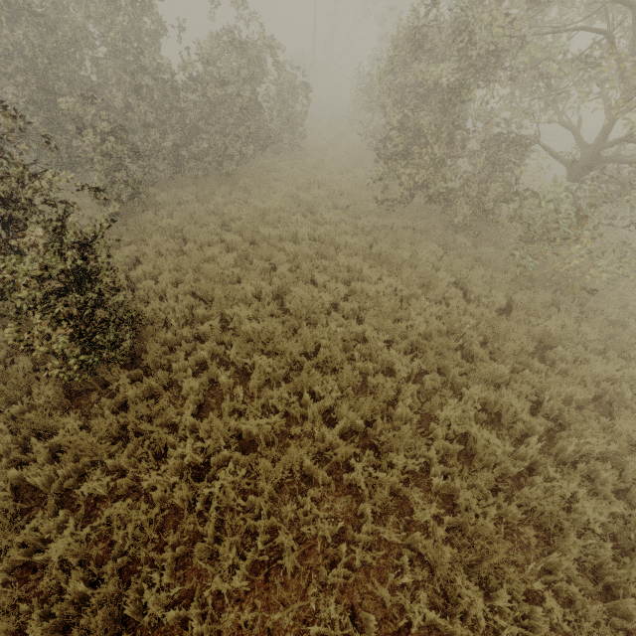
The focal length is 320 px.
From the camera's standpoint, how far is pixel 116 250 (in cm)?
898

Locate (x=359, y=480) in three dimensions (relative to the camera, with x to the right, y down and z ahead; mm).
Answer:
(619, 2437, 4770)

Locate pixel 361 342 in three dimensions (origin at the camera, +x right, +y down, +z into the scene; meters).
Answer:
(0.94, 0.53, 6.95)

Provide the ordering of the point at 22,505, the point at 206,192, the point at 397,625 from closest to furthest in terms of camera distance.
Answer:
the point at 397,625
the point at 22,505
the point at 206,192

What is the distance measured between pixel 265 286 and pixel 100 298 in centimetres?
350

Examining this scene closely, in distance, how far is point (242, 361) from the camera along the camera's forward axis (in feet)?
19.9

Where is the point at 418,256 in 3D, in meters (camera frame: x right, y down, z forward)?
(2.86, -1.74, 9.03)

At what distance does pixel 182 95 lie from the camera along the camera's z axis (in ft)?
36.9

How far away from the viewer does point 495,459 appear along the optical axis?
16.1 ft

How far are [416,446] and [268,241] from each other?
7282 millimetres

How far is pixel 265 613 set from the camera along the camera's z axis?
3705 mm

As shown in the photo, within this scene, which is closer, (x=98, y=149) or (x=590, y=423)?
(x=590, y=423)

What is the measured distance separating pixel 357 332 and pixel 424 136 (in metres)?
6.28

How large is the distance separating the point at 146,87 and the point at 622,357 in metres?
15.5

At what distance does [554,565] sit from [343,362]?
162 inches

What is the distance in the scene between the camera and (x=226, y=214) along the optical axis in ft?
36.8

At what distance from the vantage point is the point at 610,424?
555 cm

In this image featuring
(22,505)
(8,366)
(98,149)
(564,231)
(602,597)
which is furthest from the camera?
(98,149)

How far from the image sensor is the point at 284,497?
464cm

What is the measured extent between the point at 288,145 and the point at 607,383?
15.4 metres

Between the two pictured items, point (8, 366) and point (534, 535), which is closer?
point (534, 535)
